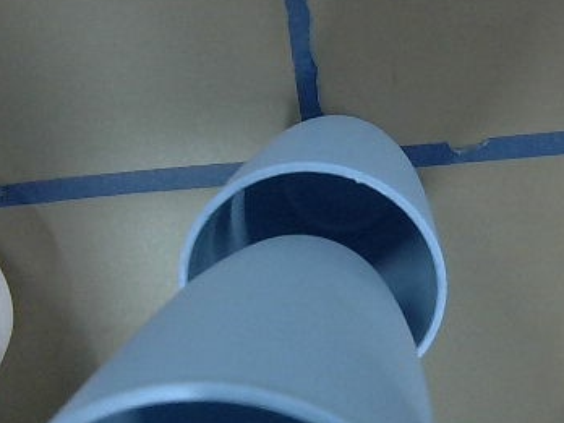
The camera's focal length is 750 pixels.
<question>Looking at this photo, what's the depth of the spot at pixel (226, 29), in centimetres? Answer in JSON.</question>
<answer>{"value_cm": 30.2}</answer>
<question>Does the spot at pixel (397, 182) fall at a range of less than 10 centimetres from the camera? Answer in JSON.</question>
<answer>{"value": false}</answer>
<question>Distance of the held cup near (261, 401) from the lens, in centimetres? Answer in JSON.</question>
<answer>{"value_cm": 11.7}</answer>
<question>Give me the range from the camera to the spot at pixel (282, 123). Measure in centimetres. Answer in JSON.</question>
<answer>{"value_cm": 31.2}</answer>
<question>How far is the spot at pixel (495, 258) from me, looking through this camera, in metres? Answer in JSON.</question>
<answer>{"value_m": 0.318}</answer>
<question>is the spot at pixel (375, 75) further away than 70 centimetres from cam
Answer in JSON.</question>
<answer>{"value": false}</answer>
